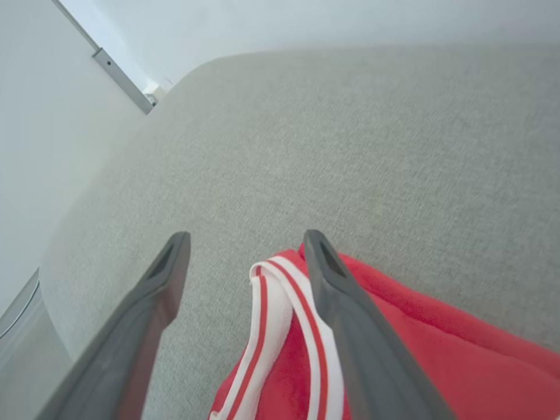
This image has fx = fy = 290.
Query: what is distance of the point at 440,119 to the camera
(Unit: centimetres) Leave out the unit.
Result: 23.4
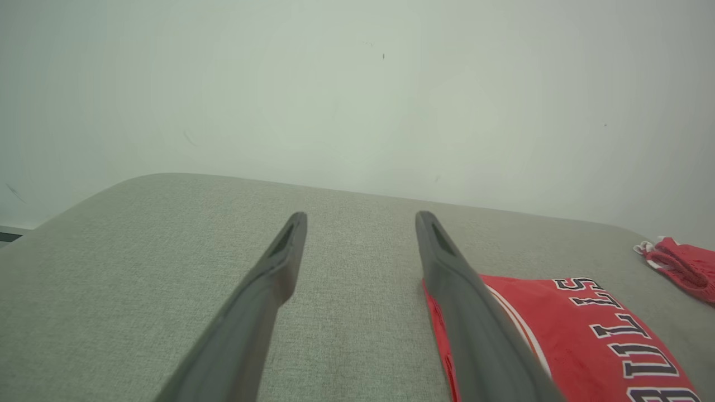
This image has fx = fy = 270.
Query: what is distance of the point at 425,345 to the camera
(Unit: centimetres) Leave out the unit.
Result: 22.8
